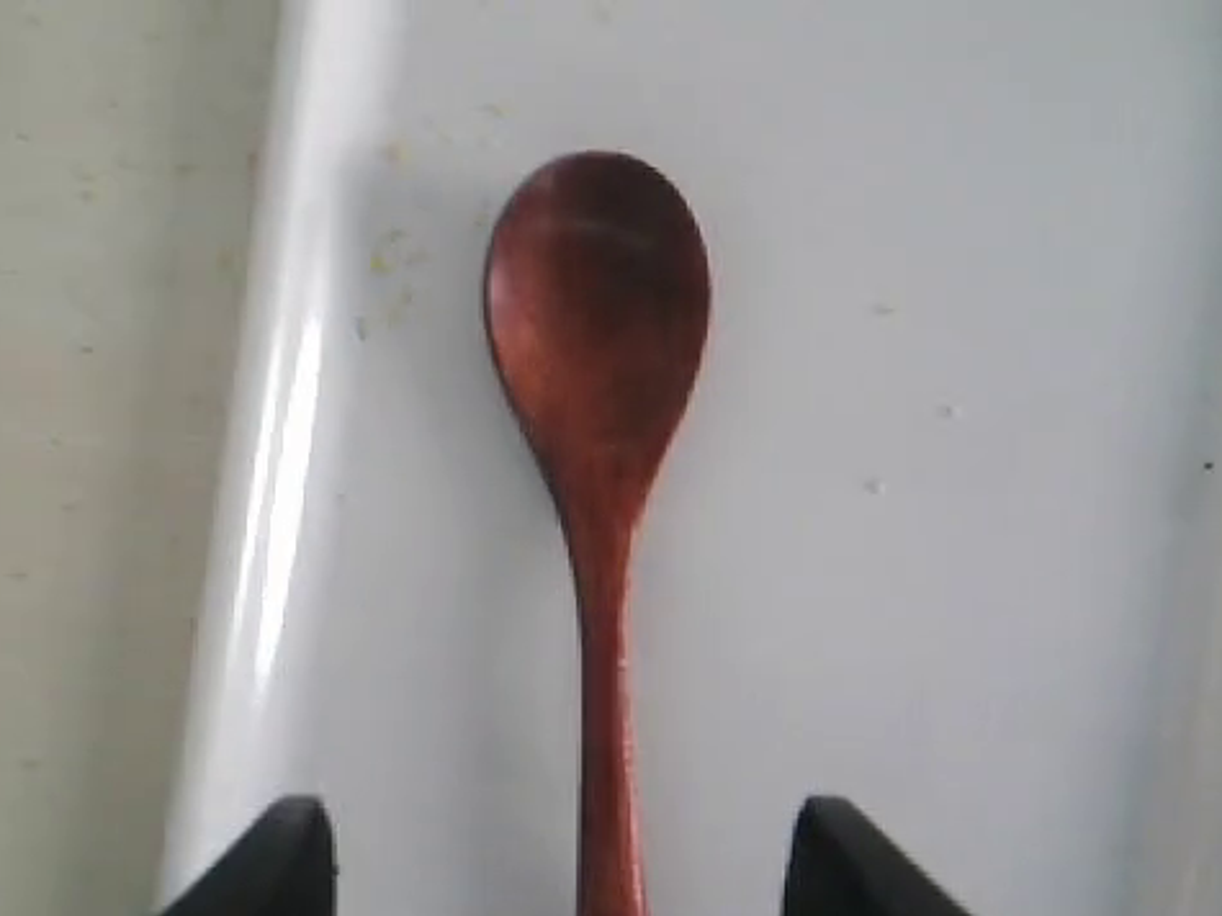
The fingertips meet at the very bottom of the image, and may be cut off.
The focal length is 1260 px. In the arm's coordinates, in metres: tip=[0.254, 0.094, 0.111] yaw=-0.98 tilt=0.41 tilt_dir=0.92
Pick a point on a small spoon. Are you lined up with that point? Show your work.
Small spoon: at (608, 644)
Where the gripper would land: (645, 749)
Error right in the picture ~ -0.007 m
Error up in the picture ~ 0.019 m
Picture right, in the arm's axes = (cos(yaw), sin(yaw)) = (cos(-0.98), sin(-0.98)) = (0.557, -0.830)
Picture up, in the arm's axes = (-sin(yaw), cos(yaw)) = (0.830, 0.557)
Move = error right * picture right + error up * picture up = -0.007 * (0.557, -0.830) + 0.019 * (0.830, 0.557) = (0.012, 0.016) m
New position = tip + move = (0.254, 0.094) + (0.012, 0.016) = (0.266, 0.110) m
Distance to move = sqrt(0.012**2 + 0.016**2) = 0.02000 m
Lined up (within 0.02 m)? 0.02000 >= 0.02, so no
